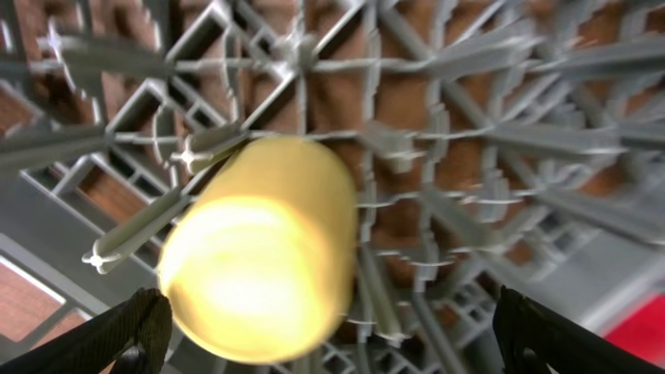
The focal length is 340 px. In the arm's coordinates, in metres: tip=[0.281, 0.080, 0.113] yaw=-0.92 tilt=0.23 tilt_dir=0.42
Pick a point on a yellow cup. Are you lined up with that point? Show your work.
Yellow cup: at (260, 249)
Spot straight below the gripper: (328, 296)
Offset right in the image: about -0.019 m
Offset up in the image: about 0.016 m
Image right, in the arm's axes = (cos(yaw), sin(yaw)) = (cos(-0.92), sin(-0.92)) = (0.606, -0.796)
Image up, in the arm's axes = (-sin(yaw), cos(yaw)) = (0.796, 0.606)
Move = offset right * image right + offset up * image up = -0.019 * (0.606, -0.796) + 0.016 * (0.796, 0.606) = (0.001, 0.025) m
New position = tip + move = (0.281, 0.080) + (0.001, 0.025) = (0.282, 0.105) m
Distance to move = sqrt(0.001^2 + 0.025^2) = 0.025 m
Lined up (within 0.02 m)? 0.025 >= 0.02, so no
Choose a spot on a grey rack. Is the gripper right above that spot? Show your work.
Grey rack: at (469, 135)
Spot straight below the gripper: (328, 296)
Offset right in the image: about 0.087 m
Offset up in the image: about 0.041 m
Image right, in the arm's axes = (cos(yaw), sin(yaw)) = (cos(-0.92), sin(-0.92)) = (0.606, -0.796)
Image up, in the arm's axes = (-sin(yaw), cos(yaw)) = (0.796, 0.606)
Move = offset right * image right + offset up * image up = 0.087 * (0.606, -0.796) + 0.041 * (0.796, 0.606) = (0.085, -0.044) m
New position = tip + move = (0.281, 0.080) + (0.085, -0.044) = (0.366, 0.036) m
Distance to move = sqrt(0.085^2 + (-0.044)^2) = 0.096 m
Lined up (within 0.02 m)? 0.096 >= 0.02, so no
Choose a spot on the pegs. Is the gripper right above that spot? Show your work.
Pegs: at (140, 231)
Spot straight below the gripper: (328, 296)
Offset right in the image: about -0.079 m
Offset up in the image: about 0.004 m
Image right, in the arm's axes = (cos(yaw), sin(yaw)) = (cos(-0.92), sin(-0.92)) = (0.606, -0.796)
Image up, in the arm's axes = (-sin(yaw), cos(yaw)) = (0.796, 0.606)
Move = offset right * image right + offset up * image up = -0.079 * (0.606, -0.796) + 0.004 * (0.796, 0.606) = (-0.045, 0.065) m
New position = tip + move = (0.281, 0.080) + (-0.045, 0.065) = (0.236, 0.145) m
Distance to move = sqrt((-0.045)^2 + 0.065^2) = 0.079 m
Lined up (within 0.02 m)? 0.079 >= 0.02, so no
